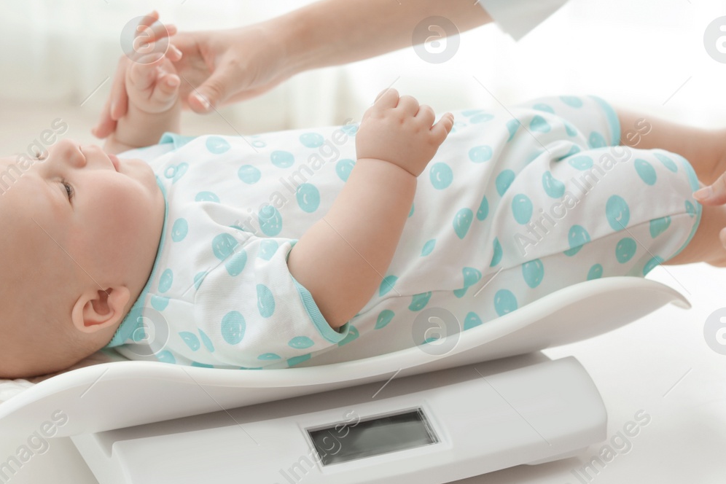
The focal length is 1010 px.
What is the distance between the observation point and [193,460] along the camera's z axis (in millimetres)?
669

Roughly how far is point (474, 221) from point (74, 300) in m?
0.32

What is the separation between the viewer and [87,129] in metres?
2.39

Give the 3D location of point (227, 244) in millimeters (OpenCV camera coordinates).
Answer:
(-105, 2, 778)

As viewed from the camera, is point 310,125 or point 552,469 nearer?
point 552,469

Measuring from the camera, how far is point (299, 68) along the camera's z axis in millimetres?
1042

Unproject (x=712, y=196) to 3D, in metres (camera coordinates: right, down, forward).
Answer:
(0.25, -0.03, 0.75)

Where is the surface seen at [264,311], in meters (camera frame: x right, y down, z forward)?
(-0.07, 0.05, 0.72)

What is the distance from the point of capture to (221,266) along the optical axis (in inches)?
29.9

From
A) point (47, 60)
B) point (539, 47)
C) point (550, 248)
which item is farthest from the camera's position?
point (47, 60)

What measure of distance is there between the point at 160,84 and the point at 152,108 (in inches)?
1.4

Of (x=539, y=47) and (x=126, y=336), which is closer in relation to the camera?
(x=126, y=336)

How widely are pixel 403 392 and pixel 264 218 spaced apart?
18 cm

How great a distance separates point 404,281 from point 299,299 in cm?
10

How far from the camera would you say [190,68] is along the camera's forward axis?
40.0 inches

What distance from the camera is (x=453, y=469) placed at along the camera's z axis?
0.71 meters

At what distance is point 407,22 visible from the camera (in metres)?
1.03

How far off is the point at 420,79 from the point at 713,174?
1291mm

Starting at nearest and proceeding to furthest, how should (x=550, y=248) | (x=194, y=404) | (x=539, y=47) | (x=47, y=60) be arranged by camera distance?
(x=194, y=404) < (x=550, y=248) < (x=539, y=47) < (x=47, y=60)

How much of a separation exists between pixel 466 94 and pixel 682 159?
1.40 m

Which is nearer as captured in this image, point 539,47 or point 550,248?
point 550,248

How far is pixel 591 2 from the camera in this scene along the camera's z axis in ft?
7.03

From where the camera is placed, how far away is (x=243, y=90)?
0.98 metres
